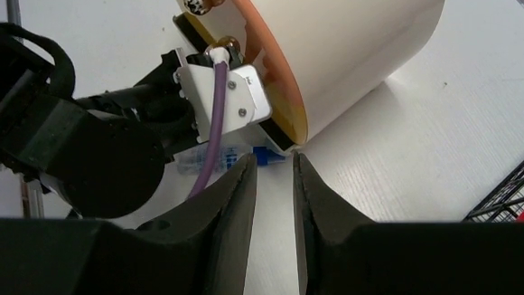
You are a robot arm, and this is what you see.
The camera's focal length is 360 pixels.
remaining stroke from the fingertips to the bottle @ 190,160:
6 inches
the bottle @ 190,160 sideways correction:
5 inches to the left
